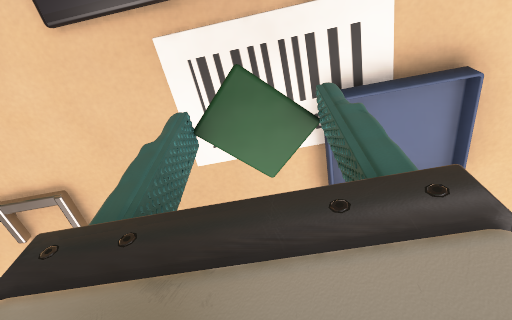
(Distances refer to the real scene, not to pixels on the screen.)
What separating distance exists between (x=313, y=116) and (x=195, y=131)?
0.070 meters

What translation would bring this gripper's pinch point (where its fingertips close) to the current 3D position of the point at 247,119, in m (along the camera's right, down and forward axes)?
(-0.004, 0.002, -0.004)

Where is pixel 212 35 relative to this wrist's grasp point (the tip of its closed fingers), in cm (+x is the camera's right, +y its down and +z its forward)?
(-3.6, -7.9, 7.5)

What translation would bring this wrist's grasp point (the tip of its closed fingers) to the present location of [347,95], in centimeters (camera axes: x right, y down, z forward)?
(7.9, -3.0, 8.0)

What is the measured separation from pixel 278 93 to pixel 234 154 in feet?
0.153

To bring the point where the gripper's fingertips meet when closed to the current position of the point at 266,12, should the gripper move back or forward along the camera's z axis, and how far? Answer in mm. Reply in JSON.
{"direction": "forward", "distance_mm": 66}

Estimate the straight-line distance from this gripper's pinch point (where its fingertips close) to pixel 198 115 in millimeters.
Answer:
125

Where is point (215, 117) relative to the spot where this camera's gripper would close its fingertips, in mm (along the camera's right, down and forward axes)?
(-23, 1, -5)

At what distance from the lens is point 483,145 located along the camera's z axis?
1.029 ft

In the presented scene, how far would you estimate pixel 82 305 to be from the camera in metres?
0.059

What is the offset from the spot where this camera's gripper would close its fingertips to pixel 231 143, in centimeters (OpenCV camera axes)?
(-1.4, 1.6, 0.4)

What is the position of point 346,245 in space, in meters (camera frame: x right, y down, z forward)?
(0.018, 0.017, 0.060)

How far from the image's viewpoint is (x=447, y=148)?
1.020ft

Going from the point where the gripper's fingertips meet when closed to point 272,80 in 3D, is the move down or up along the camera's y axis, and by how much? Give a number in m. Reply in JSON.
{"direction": "up", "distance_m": 0.046}

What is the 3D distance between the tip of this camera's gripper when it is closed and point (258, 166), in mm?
32

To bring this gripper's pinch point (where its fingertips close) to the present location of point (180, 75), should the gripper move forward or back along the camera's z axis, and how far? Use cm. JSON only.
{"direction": "forward", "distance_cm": 9.2}

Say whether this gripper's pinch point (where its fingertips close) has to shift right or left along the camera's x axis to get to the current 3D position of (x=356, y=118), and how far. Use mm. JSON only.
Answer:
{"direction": "right", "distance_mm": 42}

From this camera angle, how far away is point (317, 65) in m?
0.272

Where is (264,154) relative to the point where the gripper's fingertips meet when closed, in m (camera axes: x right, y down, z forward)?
(0.006, 0.022, 0.007)

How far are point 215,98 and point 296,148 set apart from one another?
0.057 metres
